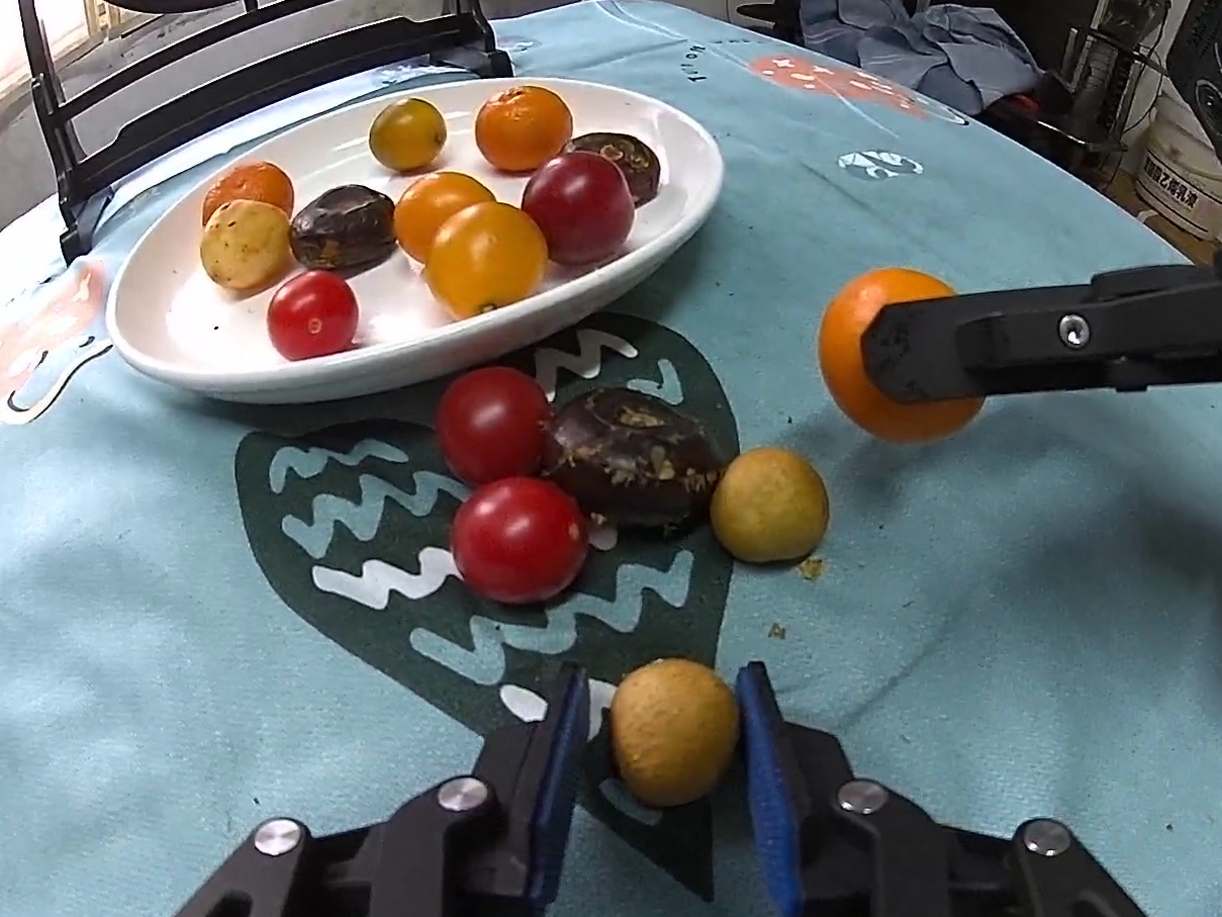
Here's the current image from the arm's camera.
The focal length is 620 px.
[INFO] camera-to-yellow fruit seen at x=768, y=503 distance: 13.4 centimetres
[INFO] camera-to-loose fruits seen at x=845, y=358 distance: 12.2 centimetres
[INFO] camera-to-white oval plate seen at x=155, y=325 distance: 17.0 centimetres
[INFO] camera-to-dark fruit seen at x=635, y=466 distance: 13.4 centimetres
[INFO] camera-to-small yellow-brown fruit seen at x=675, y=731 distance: 10.4 centimetres
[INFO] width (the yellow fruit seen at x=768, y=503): 2.7 centimetres
